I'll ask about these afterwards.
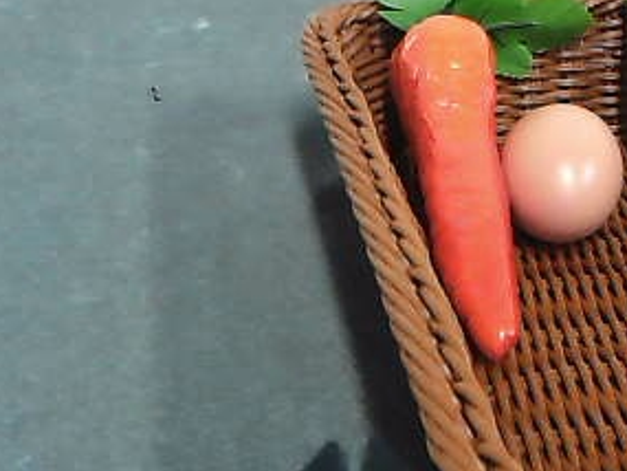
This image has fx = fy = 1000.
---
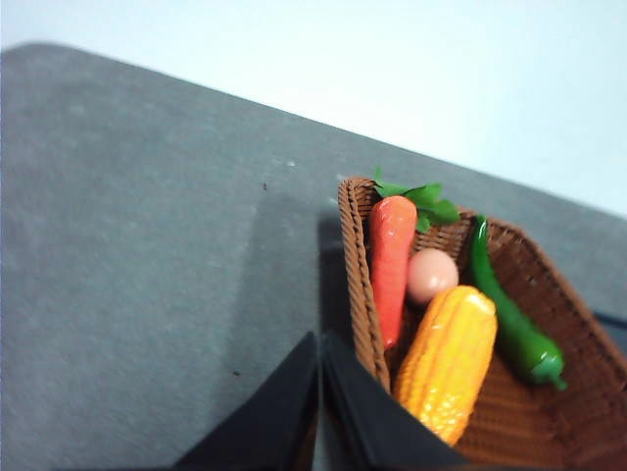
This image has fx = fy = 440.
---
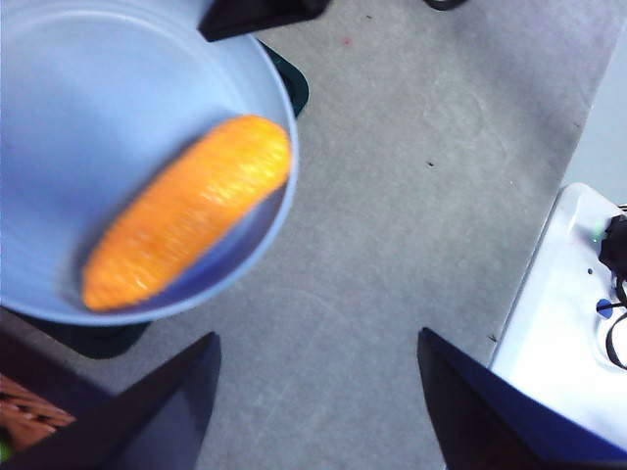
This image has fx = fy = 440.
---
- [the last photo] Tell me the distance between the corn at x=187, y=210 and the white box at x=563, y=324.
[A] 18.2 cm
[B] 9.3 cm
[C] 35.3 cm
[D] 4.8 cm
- C
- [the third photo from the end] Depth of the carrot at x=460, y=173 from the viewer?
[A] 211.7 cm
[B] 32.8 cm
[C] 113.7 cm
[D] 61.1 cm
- B
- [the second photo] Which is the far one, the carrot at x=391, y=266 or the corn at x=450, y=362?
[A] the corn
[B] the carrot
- B
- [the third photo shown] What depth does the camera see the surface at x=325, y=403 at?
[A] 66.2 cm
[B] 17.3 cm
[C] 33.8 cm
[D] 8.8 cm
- C
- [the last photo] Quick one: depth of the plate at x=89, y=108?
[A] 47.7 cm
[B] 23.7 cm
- B
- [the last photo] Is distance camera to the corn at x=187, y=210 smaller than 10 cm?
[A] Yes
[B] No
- B
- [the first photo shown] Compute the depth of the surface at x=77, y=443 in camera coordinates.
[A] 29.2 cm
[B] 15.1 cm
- A
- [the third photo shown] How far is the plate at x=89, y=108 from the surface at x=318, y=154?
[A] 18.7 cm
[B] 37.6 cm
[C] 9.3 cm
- A
